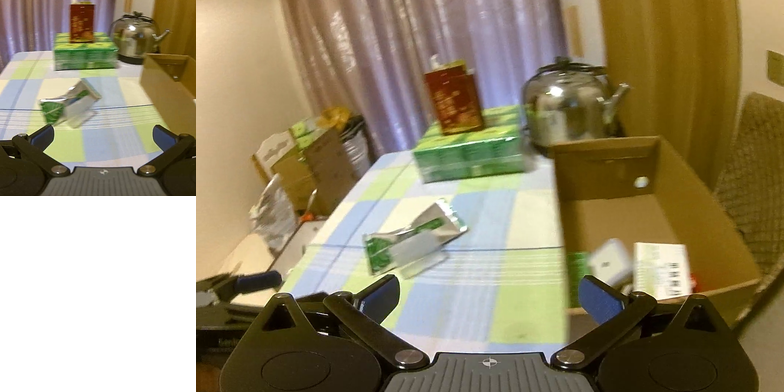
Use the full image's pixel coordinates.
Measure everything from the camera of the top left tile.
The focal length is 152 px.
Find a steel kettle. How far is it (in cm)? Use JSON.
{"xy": [136, 38], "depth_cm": 67.0}
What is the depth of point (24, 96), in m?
0.459
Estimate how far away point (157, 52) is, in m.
0.745
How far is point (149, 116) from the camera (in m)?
0.436
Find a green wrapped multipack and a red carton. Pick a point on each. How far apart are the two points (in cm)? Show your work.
Green wrapped multipack: at (85, 54), depth: about 58.8 cm
Red carton: at (82, 23), depth: about 56.3 cm
Difference in the image plane: about 12.8 cm
Depth difference = 58.8 - 56.3 = 2.5 cm
Straight-line distance = sqrt(difference in the image plane^2 + depth difference^2) = sqrt(12.8^2 + 2.5^2) = 13.0 cm
